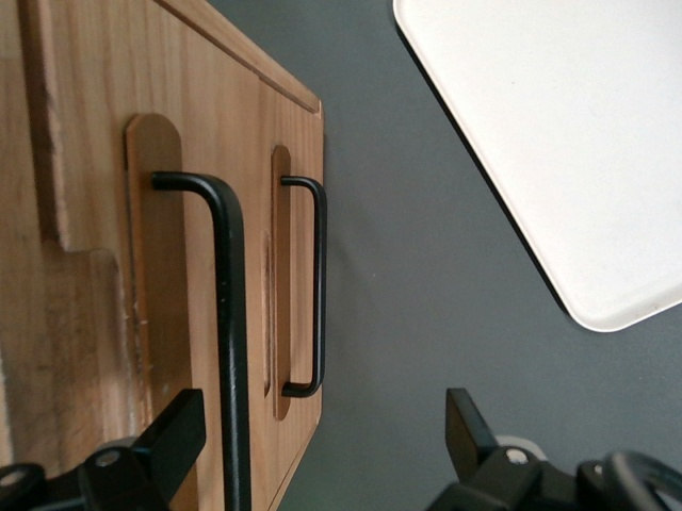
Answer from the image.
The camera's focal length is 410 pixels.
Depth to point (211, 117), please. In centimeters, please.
19.9 cm.
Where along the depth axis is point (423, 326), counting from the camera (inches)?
16.9 in.
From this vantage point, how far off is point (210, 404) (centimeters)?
19.9 cm.
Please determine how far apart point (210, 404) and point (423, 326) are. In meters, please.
0.274 m.
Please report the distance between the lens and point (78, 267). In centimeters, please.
13.0 cm.
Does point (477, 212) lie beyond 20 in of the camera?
No.
